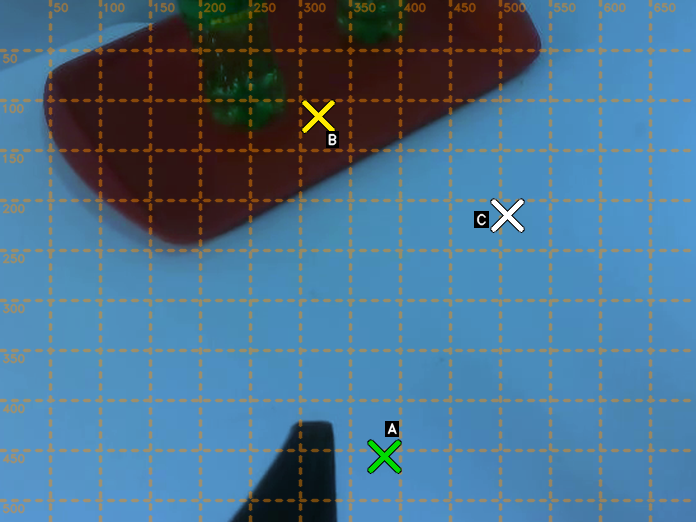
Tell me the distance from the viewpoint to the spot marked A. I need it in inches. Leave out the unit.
16.8
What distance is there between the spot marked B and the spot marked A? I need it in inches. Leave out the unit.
11.5
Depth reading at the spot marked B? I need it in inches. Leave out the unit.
24.2
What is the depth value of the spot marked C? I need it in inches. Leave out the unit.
21.0
